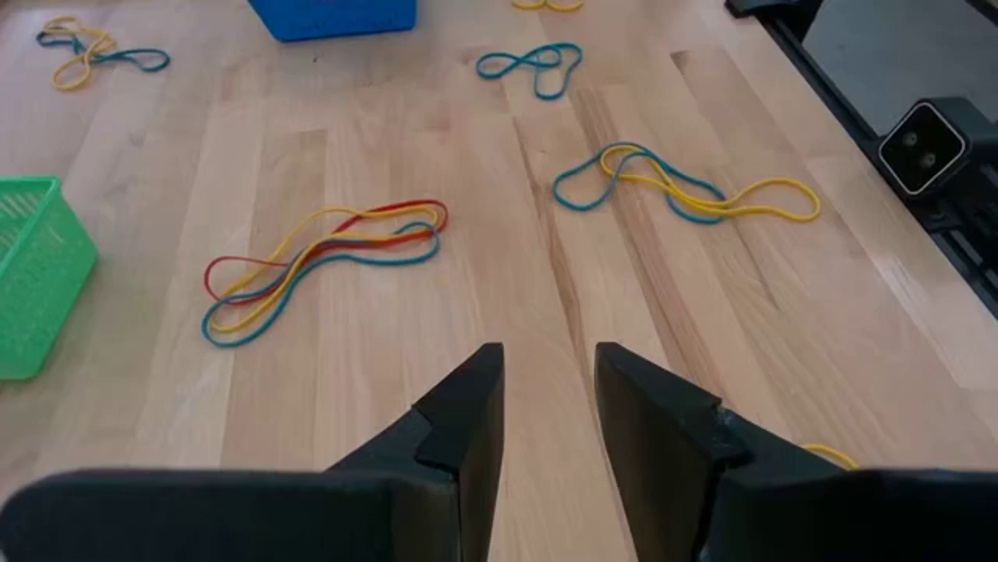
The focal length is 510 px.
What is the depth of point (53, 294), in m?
0.286
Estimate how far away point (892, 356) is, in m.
0.265
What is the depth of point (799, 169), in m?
0.340
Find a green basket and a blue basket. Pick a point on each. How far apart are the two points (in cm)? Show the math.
Green basket: at (47, 244), depth ≈ 27.8 cm
Blue basket: at (328, 24), depth ≈ 43.4 cm
Gap across the image ≈ 22.8 cm
Depth gap = 43.4 − 27.8 = 15.6 cm
Distance = √(gap across the image² + depth gap²) = √(22.8² + 15.6²) = 27.6 cm
